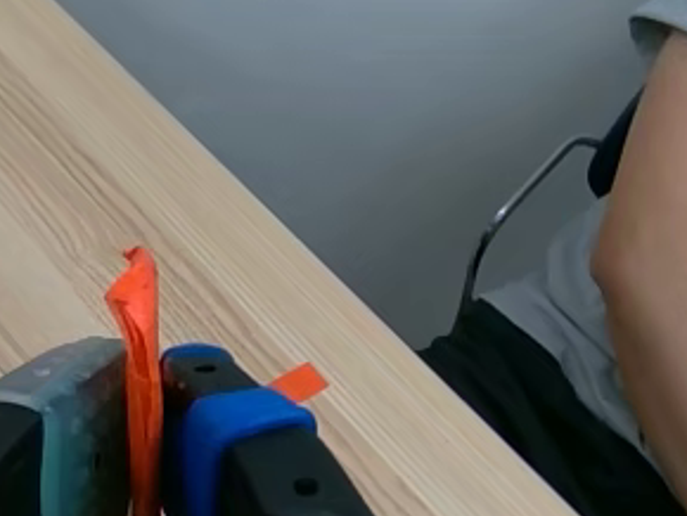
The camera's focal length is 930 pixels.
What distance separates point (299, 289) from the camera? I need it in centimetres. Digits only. 58.4
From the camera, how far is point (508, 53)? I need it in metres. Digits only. 0.980
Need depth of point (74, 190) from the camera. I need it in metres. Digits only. 0.585
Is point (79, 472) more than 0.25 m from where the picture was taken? No
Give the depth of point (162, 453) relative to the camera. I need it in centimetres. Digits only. 11.6
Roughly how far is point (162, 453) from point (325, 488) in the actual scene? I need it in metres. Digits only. 0.035
